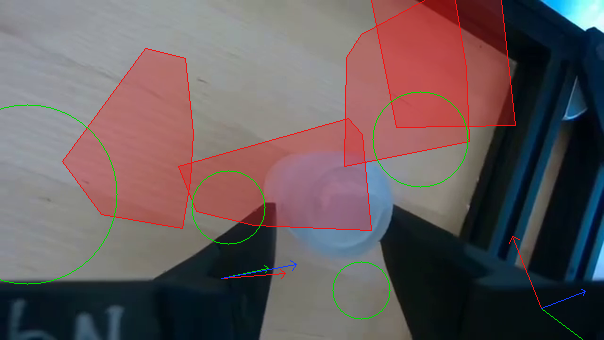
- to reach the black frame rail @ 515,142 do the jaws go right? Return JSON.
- {"estimate": true}
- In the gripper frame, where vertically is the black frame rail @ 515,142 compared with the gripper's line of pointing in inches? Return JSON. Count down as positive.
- {"down_in": -0.5}
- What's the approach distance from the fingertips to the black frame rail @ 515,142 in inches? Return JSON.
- {"estimate_in": 2.6}
